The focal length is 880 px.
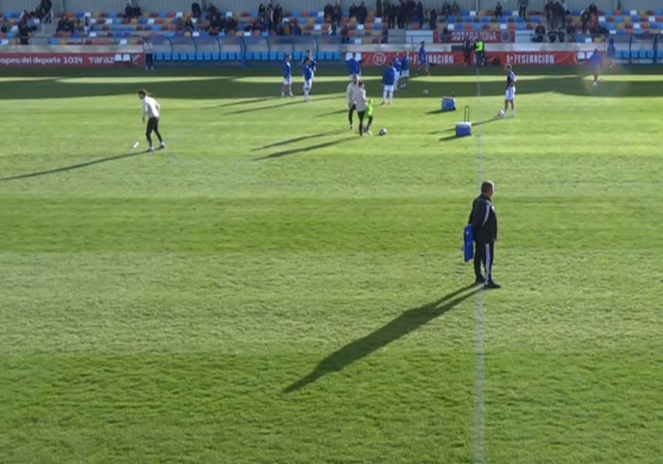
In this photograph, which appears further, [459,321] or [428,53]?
[428,53]

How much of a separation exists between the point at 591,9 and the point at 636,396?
46046mm

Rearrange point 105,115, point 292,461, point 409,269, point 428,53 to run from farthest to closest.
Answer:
point 428,53
point 105,115
point 409,269
point 292,461

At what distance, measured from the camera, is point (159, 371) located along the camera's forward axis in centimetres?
1029

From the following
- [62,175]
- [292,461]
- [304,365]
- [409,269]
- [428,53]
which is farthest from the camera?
[428,53]

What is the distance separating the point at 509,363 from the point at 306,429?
8.81ft

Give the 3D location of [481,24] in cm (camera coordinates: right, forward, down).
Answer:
(897, 5197, -1241)

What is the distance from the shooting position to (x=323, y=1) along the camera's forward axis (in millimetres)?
55080

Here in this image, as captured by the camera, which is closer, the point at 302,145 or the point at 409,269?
the point at 409,269

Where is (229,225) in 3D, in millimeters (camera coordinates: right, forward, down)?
(-1861, 16277, -116)

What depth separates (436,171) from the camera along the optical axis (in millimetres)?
20488

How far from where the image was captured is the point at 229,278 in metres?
13.4

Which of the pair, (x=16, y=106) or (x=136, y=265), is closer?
(x=136, y=265)

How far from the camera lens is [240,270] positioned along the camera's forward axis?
542 inches

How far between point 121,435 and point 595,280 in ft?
23.8

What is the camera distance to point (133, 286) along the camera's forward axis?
43.3ft

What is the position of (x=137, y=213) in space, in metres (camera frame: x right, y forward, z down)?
(-3.73, 17.25, -0.36)

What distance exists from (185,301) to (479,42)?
35029 millimetres

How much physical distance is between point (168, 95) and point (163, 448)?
1147 inches

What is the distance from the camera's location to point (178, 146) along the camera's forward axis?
24.3 metres

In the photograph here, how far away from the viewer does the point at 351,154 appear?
22783 mm

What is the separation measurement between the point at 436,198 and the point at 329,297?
19.9 feet

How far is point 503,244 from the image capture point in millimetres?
14770
